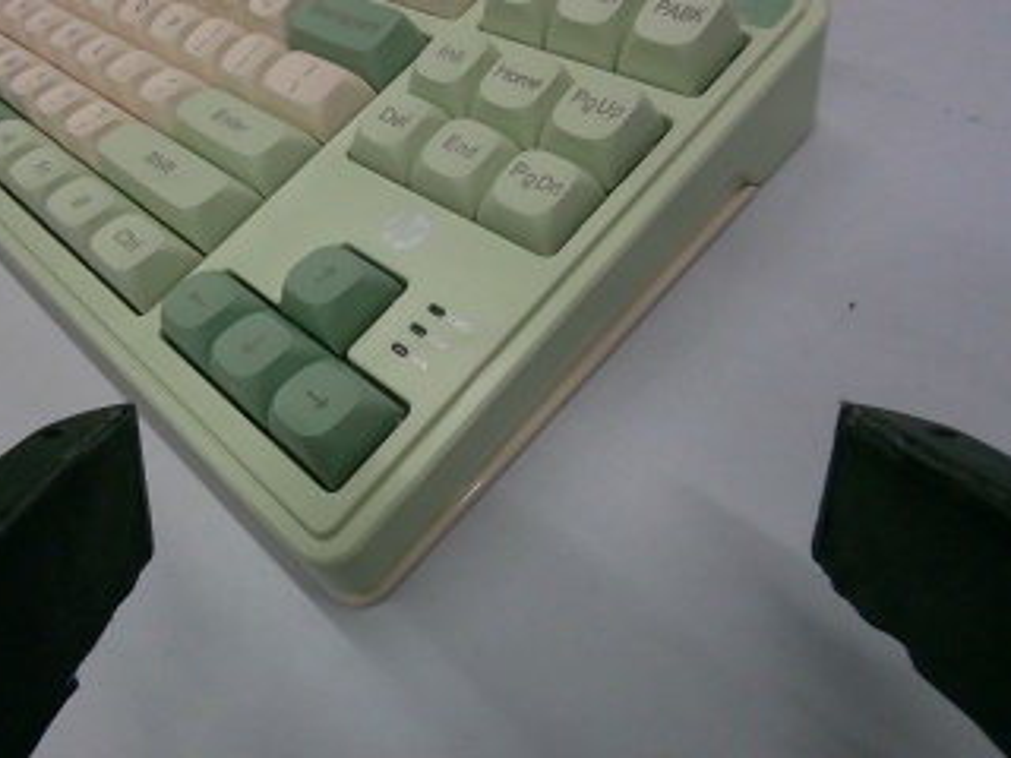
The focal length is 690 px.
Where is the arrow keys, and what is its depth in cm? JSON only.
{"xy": [289, 355], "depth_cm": 12.1}
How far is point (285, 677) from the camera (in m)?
0.12
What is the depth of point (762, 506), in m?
0.12
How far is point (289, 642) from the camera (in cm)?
12.3
